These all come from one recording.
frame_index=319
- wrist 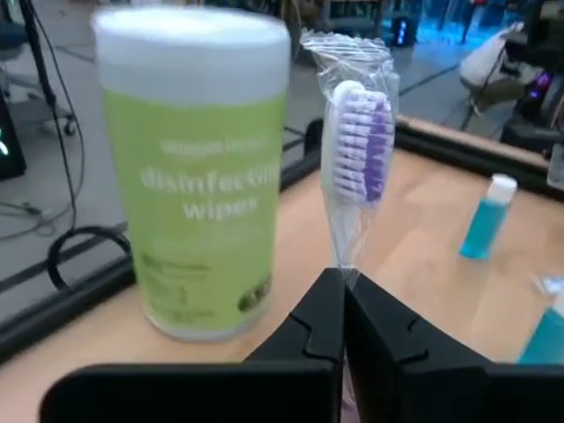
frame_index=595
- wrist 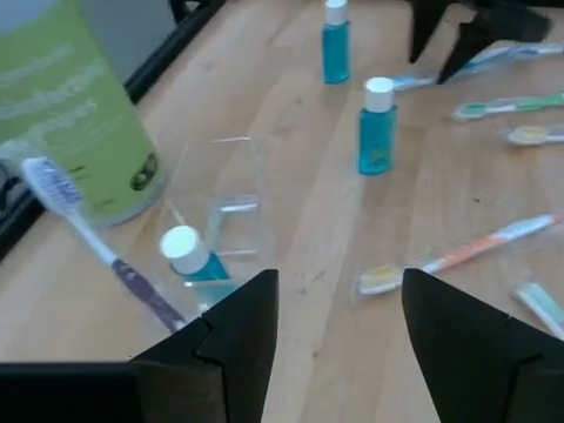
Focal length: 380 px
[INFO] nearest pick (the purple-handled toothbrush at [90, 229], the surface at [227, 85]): The purple-handled toothbrush at [90, 229].
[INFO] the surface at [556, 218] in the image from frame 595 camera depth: 30.5 cm.
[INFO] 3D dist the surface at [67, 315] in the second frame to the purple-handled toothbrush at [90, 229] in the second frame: 15.0 cm.
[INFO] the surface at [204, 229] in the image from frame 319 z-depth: 23.2 cm.
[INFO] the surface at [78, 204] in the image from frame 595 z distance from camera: 20.2 cm.
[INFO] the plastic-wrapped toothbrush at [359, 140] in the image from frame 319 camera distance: 9.9 cm.
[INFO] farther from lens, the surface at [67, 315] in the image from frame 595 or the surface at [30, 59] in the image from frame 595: The surface at [67, 315] in the image from frame 595.
